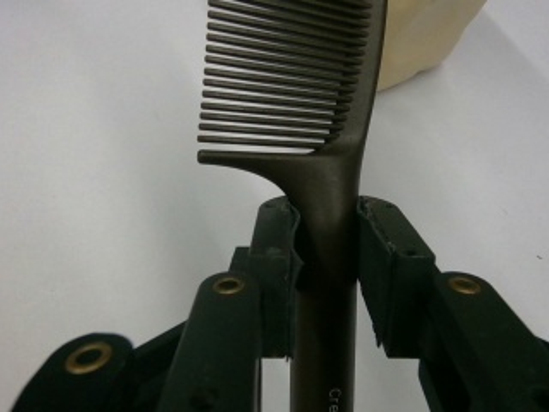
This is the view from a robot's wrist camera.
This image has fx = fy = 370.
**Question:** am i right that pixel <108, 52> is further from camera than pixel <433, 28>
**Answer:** Yes.

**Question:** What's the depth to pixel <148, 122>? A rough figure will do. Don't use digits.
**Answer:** Twenty-one centimetres.

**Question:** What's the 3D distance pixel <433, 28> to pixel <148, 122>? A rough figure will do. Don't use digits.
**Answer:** Sixteen centimetres.

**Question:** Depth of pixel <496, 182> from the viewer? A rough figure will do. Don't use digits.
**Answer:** Twenty-one centimetres.

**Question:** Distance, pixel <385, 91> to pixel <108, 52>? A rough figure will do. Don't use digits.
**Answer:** Seventeen centimetres.

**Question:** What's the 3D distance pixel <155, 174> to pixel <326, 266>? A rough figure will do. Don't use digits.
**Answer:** Fourteen centimetres.

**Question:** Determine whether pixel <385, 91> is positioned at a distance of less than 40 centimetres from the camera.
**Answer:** Yes.

